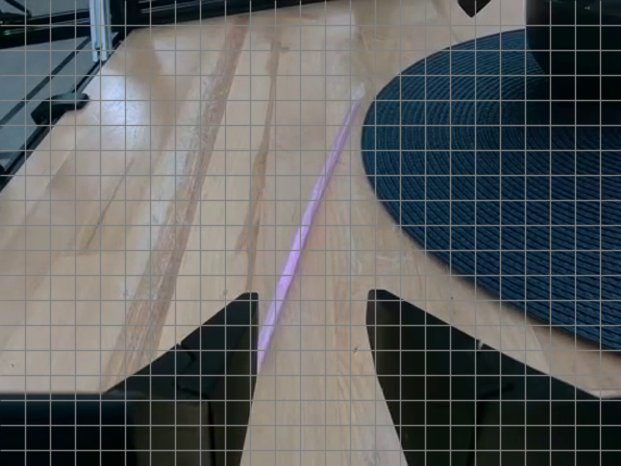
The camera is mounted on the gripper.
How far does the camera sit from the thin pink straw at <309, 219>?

0.28m.

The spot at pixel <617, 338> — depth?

0.20m.

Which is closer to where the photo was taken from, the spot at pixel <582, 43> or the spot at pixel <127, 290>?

The spot at pixel <127, 290>.

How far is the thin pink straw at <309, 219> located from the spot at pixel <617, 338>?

0.17m.

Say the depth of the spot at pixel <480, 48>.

0.42m.

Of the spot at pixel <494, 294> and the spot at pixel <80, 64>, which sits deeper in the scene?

The spot at pixel <80, 64>.

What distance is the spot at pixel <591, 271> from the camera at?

0.23m.

